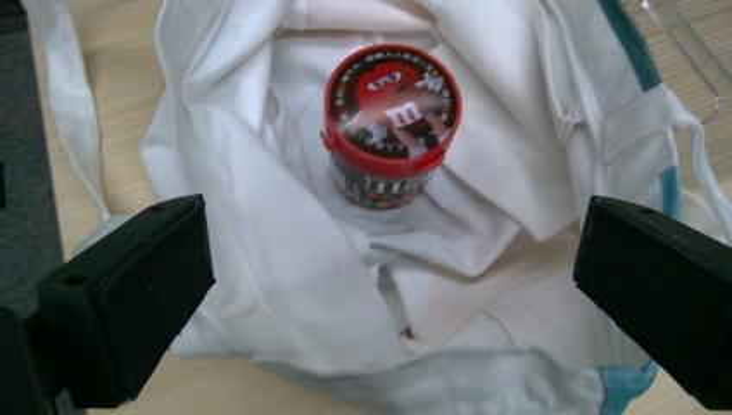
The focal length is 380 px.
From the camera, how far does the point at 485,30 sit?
0.24m

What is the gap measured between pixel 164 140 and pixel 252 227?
0.368 ft

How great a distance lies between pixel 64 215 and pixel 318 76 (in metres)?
0.18

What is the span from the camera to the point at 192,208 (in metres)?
0.08

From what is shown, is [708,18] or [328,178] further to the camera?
[708,18]

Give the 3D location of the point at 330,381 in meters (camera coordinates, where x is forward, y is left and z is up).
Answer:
(0.124, 0.012, -0.057)

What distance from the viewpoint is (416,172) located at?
0.17m

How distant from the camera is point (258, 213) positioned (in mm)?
174

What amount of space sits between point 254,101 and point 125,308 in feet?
0.55

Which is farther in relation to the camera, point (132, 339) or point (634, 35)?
point (634, 35)

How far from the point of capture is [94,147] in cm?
24.2

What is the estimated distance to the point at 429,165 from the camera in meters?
0.17

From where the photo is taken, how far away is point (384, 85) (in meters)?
0.17

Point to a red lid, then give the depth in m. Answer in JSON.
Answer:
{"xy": [392, 118], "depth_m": 0.169}

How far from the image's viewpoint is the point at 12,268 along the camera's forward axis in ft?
2.71

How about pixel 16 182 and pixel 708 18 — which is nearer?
pixel 708 18

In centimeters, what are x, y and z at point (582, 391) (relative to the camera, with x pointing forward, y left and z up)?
(12.3, -7.1, -6.1)

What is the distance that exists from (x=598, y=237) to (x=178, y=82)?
0.19 metres
